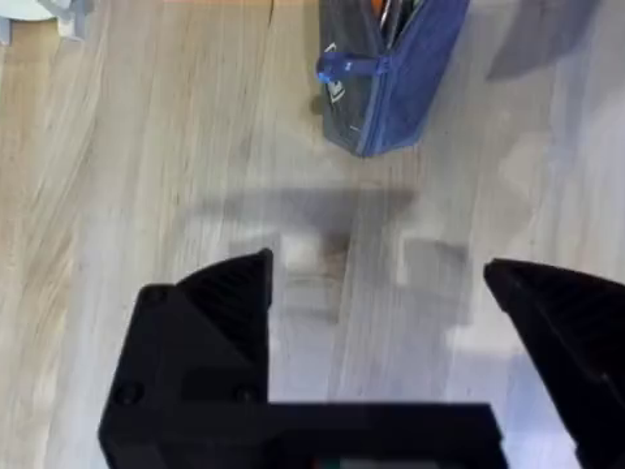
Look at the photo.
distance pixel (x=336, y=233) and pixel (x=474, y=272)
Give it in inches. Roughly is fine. 4 inches
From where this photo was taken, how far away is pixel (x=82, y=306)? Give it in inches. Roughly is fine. 15 inches
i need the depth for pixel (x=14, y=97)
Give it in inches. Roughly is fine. 16 inches
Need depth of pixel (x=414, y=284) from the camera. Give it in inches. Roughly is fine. 15 inches
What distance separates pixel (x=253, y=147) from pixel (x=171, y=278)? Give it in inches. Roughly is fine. 5 inches
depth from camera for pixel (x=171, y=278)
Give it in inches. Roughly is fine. 15 inches
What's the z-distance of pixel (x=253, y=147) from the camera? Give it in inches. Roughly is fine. 15 inches
